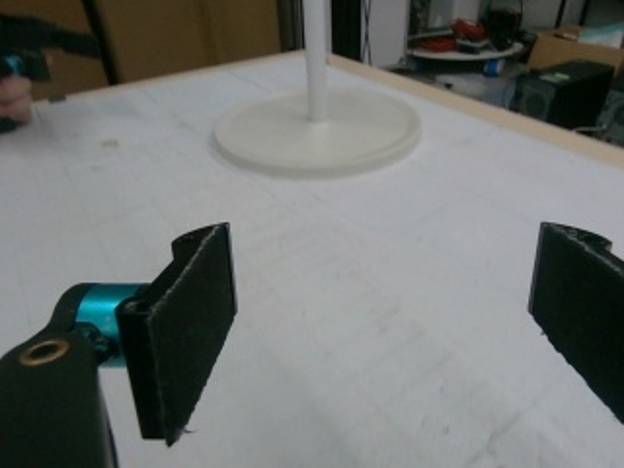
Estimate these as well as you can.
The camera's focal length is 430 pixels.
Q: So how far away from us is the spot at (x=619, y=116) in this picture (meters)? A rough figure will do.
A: It's 1.42 m away.
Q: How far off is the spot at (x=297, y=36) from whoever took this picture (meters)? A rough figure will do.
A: I'd estimate 2.02 m.
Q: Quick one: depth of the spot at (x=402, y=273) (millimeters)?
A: 247 mm, roughly.
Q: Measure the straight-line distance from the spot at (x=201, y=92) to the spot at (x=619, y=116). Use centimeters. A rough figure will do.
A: My estimate is 152 cm.
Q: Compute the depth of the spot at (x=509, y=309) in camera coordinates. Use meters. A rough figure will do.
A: It's roughly 0.22 m from the lens.
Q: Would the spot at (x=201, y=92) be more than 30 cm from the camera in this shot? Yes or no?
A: Yes
